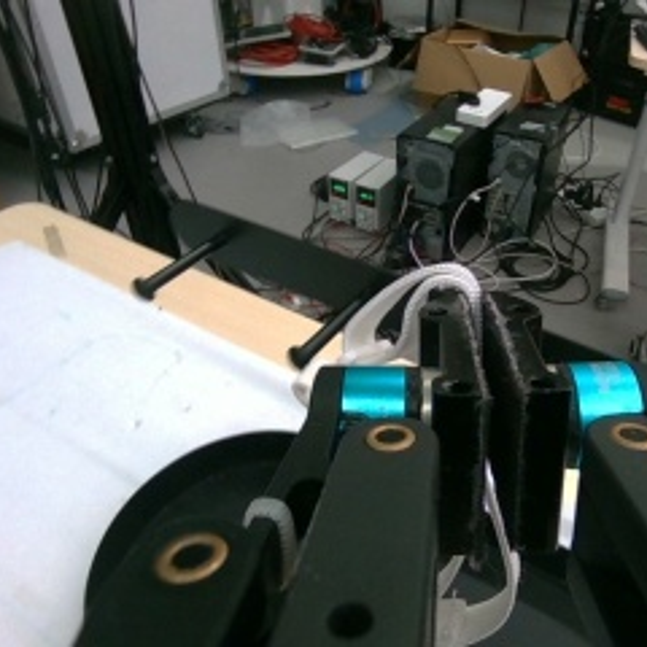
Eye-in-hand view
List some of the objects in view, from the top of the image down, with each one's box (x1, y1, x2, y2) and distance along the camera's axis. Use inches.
cardboard box: [412, 22, 588, 105]; 94.1 in
clear plastic bag: [240, 100, 310, 148]; 94.7 in
white power supply box: [326, 151, 383, 224]; 67.6 in
white power supply box: [356, 159, 396, 232]; 65.1 in

